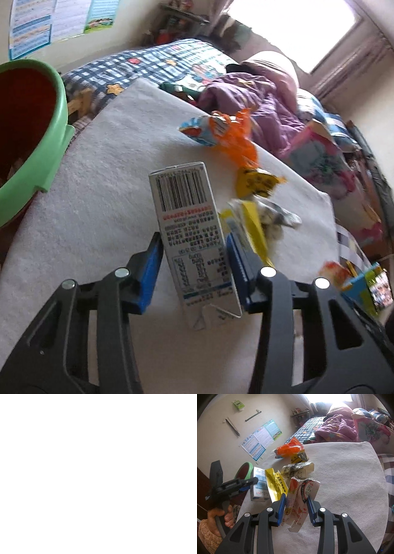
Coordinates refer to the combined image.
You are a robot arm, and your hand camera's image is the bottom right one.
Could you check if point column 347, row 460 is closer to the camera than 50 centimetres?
yes
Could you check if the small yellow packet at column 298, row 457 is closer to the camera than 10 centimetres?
no
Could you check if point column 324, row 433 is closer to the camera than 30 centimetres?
no
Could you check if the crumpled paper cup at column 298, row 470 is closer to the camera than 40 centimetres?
yes
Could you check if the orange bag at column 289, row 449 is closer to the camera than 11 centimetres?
no
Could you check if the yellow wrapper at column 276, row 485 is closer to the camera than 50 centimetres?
yes
